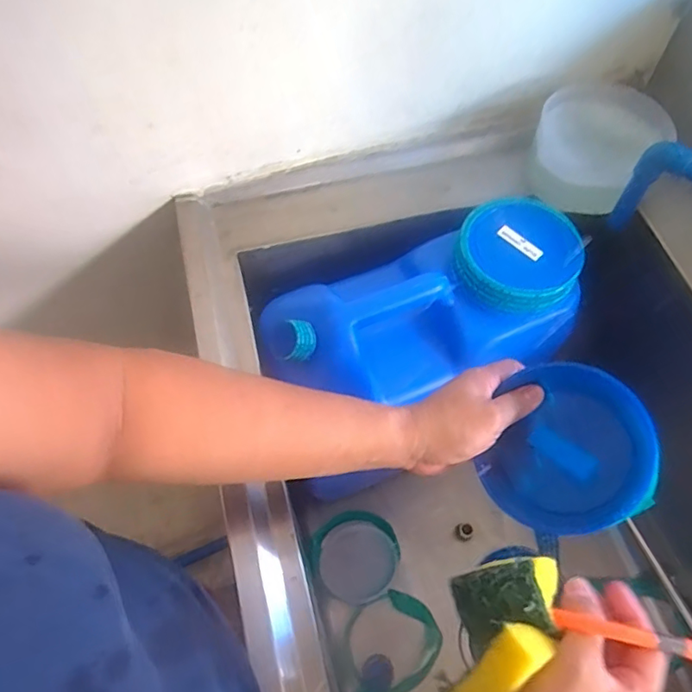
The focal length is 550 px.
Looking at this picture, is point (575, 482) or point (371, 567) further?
point (371, 567)

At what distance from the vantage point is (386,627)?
839 millimetres

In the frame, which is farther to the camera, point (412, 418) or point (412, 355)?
point (412, 355)

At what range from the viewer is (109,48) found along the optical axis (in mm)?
457

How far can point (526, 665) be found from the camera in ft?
1.066

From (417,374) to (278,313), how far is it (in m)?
0.158

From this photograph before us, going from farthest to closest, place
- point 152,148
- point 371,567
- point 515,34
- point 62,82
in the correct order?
point 371,567 → point 515,34 → point 152,148 → point 62,82

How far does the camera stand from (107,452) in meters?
0.331

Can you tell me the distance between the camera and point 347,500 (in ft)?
2.827

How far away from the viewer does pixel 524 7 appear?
1.935 feet

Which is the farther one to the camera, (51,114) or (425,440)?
(51,114)

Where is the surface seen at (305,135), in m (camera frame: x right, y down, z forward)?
(-0.046, -0.237, 0.625)

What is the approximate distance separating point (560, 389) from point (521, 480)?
0.255ft

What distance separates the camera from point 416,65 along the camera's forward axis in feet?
1.982

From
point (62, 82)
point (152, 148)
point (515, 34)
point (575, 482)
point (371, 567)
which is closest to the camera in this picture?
point (575, 482)

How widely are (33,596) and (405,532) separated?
71.5cm

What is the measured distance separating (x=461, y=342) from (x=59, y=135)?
0.424 meters

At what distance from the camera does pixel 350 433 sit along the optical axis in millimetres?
392

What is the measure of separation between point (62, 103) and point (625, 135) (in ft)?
1.908

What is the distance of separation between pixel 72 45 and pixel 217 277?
0.761 ft

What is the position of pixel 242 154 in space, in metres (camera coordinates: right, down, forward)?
(-0.114, -0.210, 0.609)

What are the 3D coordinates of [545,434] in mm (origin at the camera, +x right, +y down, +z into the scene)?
(156, 69, 432)

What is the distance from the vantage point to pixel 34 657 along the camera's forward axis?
193 mm
